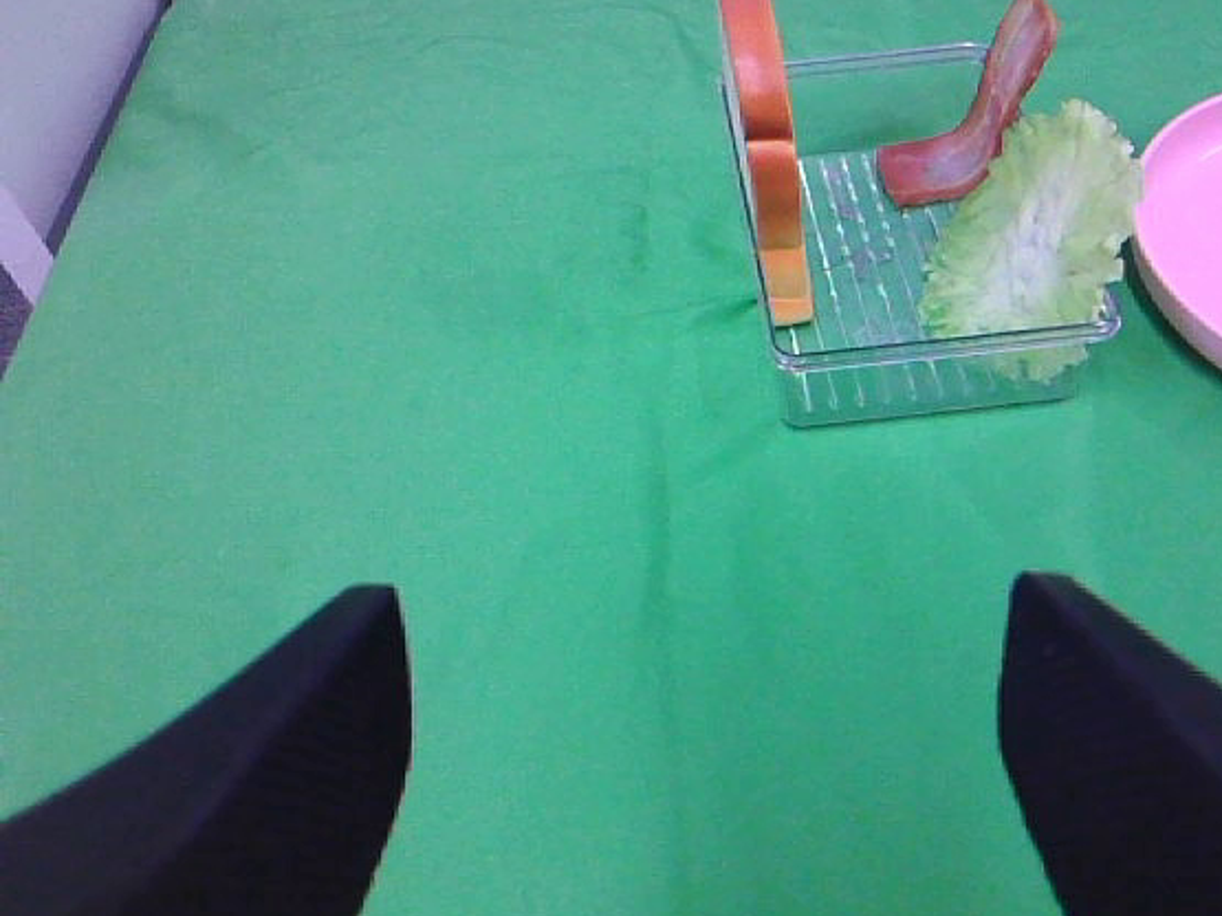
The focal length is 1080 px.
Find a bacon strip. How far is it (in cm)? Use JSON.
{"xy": [941, 166], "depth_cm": 54.2}
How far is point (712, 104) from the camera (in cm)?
59.0
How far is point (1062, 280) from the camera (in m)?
0.436
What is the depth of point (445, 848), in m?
0.345
